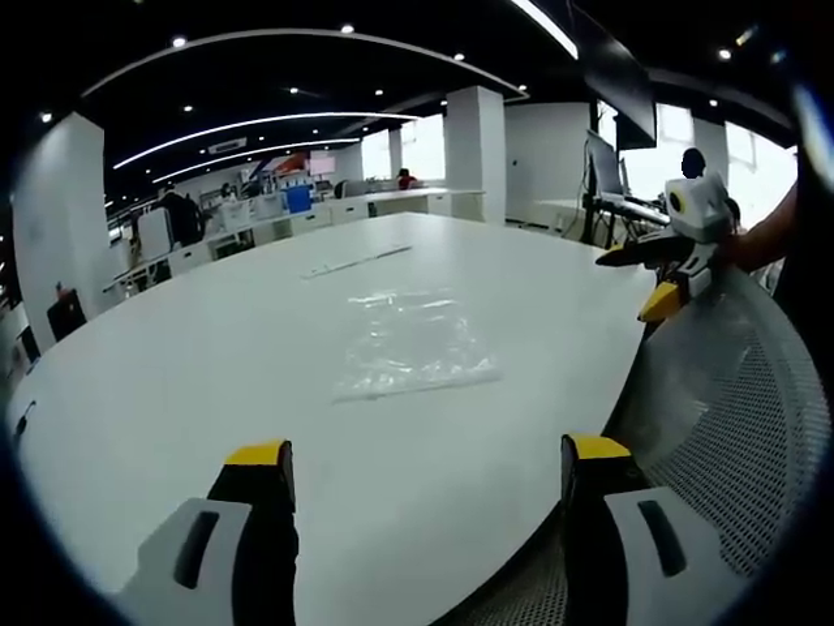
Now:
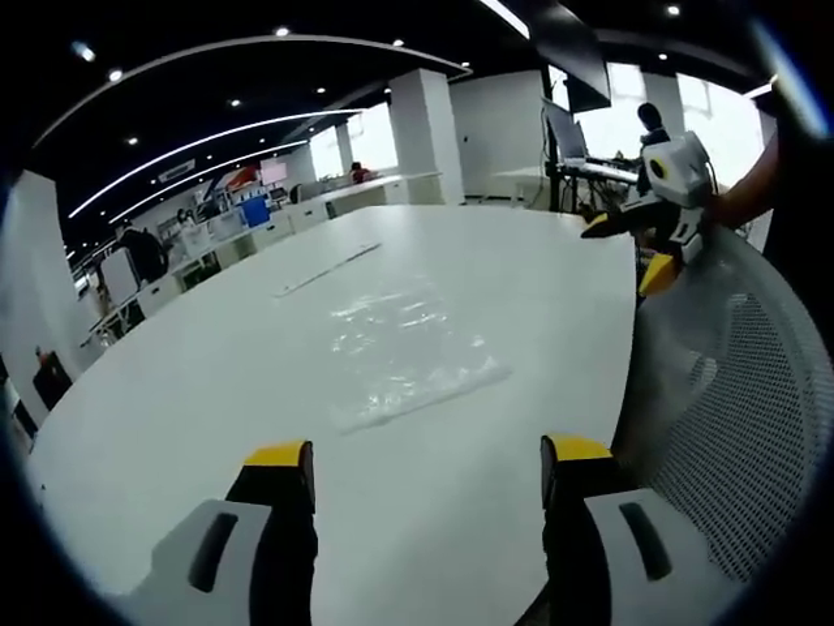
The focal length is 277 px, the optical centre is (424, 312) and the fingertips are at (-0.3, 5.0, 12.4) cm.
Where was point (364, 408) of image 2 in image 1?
[360, 383]
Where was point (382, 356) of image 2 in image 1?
[390, 343]
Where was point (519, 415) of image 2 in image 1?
[509, 414]
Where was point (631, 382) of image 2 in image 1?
[623, 400]
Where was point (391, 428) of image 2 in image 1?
[380, 405]
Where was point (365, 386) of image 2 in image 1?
[367, 367]
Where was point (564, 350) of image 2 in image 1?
[562, 364]
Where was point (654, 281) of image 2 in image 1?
[656, 307]
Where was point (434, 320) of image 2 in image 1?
[447, 319]
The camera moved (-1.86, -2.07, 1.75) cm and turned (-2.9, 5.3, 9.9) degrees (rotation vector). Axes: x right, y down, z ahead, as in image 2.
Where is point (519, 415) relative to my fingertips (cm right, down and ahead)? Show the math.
Match in image 1: (509, 414)
Lens distortion: too large to triangulate
Depth by eye ≈ 21.5 cm
Right of the camera ≈ 8.0 cm
Down from the camera ≈ 8.7 cm
From the fingertips = (right, down, depth) - fingertips = (8.0, 8.7, 21.5) - (-0.3, 5.0, 12.4) = (8.3, 3.7, 9.1) cm
Between the fingers? no
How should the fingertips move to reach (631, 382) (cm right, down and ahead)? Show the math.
Match in image 1: (623, 400)
Lens distortion: significant, but it mostly cancels in the depth
Corrected for the turn = (623, 400) rotated by (2.9, -5.3, -9.9) degrees = (595, 349)
Disparity in x = 595 - 631 = -36 px
Pixels from centre = 595 - 424 = 171 px
Depth = (focal length × move right - pixels from centre × move ahead) / disparity = (277 × (-1.86) - 171 × 1.75) / (-36) = (-515.22 - 299.25) / (-36) = -814.47 / (-36) = 22.6 cm
Right of the camera ≈ 21.8 cm
Down from the camera ≈ 7.4 cm
From the fingertips = (right, down, depth) - fingertips = (21.8, 7.4, 22.6) - (-0.3, 5.0, 12.4) = (22.1, 2.4, 10.2) cm
Between the fingers? no
